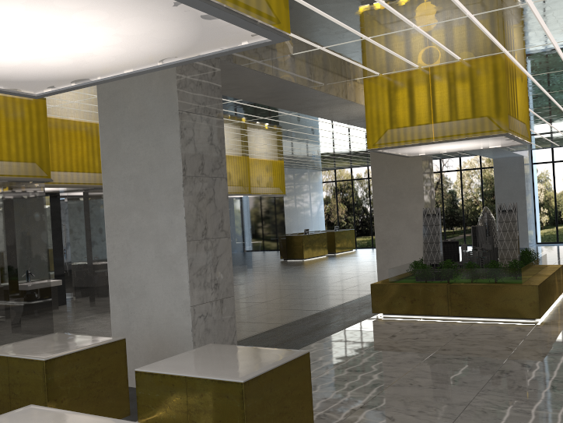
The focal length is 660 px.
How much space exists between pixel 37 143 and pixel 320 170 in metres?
36.7

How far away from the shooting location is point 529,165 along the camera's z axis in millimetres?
44698

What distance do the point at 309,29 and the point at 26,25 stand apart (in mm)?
8111

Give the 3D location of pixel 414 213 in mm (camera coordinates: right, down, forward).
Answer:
(4128, 90, 22674)

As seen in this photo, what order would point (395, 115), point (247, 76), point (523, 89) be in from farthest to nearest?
point (523, 89) → point (395, 115) → point (247, 76)

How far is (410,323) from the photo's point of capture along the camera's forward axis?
16341 mm

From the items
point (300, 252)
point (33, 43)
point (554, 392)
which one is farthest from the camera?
point (300, 252)

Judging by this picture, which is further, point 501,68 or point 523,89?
point 523,89

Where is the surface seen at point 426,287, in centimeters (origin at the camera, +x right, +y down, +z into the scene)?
(335, 181, 1692)

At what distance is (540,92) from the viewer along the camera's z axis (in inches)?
865

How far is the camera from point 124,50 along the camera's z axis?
5.55 m

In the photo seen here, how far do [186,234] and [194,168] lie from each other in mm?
1066

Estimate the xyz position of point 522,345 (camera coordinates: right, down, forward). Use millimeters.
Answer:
(4362, 2503, 13534)

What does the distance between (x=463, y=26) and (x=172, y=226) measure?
669 cm

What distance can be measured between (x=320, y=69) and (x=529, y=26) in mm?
4044

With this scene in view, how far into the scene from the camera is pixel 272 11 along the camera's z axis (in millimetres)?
5465

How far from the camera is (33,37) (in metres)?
4.87

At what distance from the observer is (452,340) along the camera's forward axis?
46.3 feet

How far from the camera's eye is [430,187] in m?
23.3

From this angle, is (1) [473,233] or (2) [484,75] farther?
(1) [473,233]

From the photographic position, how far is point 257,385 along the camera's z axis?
253 inches

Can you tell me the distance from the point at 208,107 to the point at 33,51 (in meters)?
5.70

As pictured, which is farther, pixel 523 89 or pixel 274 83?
pixel 523 89
